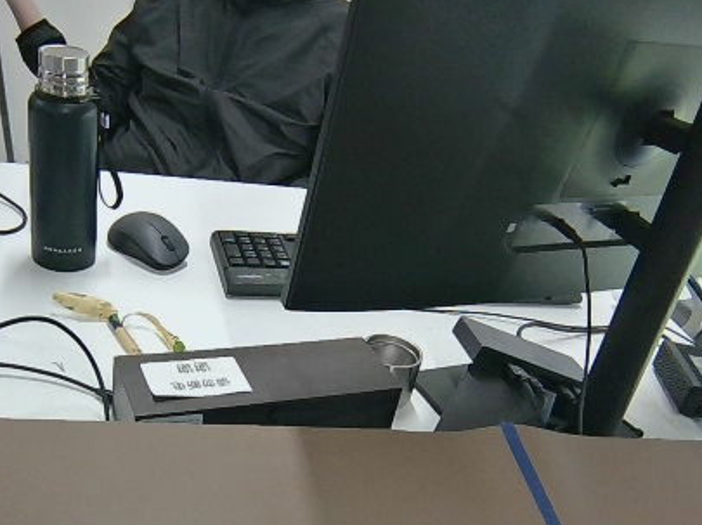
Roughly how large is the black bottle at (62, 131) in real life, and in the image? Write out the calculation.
Actual span ≈ 22.8 cm
Edges: (62, 45), (62, 269)
Apparent span = 269 − 45 = 224 px
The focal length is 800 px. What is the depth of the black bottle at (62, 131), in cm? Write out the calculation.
Distance from the camera = focal length × actual span / apparent span = 800 × 22.8 / 224 = 81.4 cm
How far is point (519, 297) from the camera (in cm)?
68.5
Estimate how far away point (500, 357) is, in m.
0.74
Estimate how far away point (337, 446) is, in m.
0.53
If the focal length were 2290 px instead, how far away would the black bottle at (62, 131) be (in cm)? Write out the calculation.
Distance from the camera = focal length × actual span / apparent span = 2290 × 22.8 / 224 = 233.1 cm
